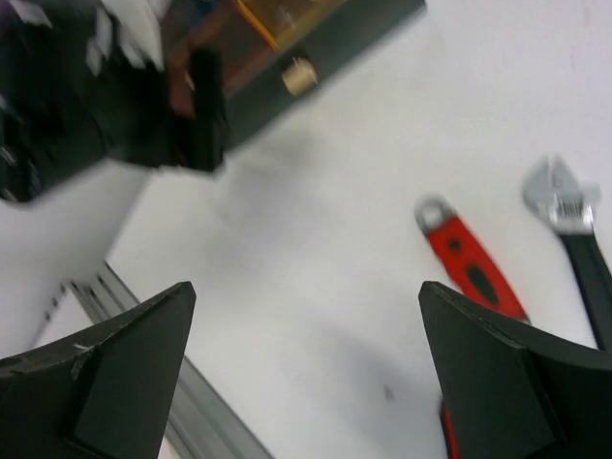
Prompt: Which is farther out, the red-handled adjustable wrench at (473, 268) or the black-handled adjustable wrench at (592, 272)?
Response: red-handled adjustable wrench

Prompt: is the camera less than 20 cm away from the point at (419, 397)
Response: No.

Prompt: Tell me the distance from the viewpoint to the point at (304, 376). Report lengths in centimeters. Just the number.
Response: 37.1

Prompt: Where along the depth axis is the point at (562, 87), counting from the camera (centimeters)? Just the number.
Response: 32.0

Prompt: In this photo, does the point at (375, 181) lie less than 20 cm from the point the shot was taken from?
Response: No.

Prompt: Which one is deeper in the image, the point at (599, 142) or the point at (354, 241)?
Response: point at (354, 241)

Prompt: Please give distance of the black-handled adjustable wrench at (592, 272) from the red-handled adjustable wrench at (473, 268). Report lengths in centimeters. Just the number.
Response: 7.8

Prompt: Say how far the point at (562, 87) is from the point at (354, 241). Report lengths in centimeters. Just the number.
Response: 22.7

